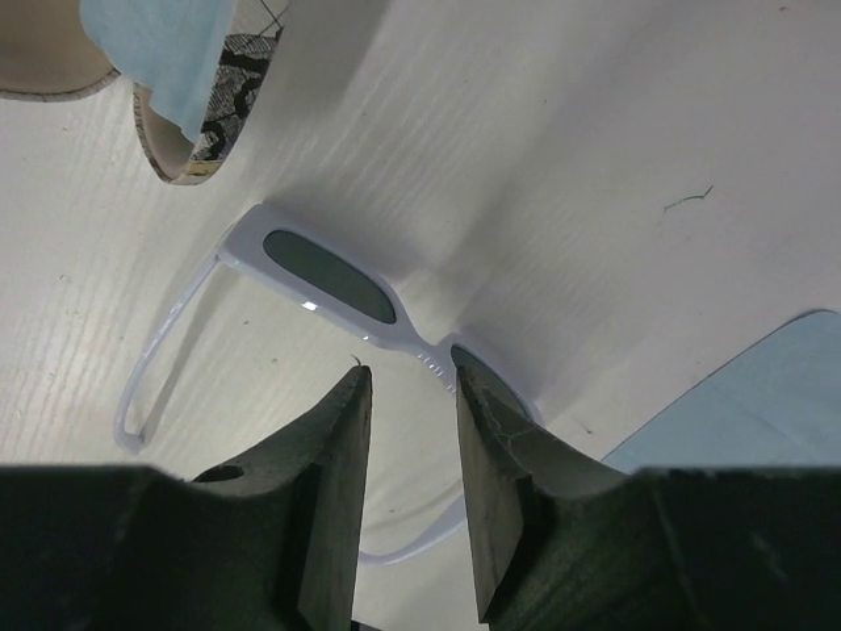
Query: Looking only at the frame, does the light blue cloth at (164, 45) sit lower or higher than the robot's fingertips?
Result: In the frame, the light blue cloth at (164, 45) appears higher than the robot's fingertips.
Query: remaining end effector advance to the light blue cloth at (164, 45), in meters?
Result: 0.065 meters or so.
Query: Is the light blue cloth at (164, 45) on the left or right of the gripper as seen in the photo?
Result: For the light blue cloth at (164, 45), it's left.
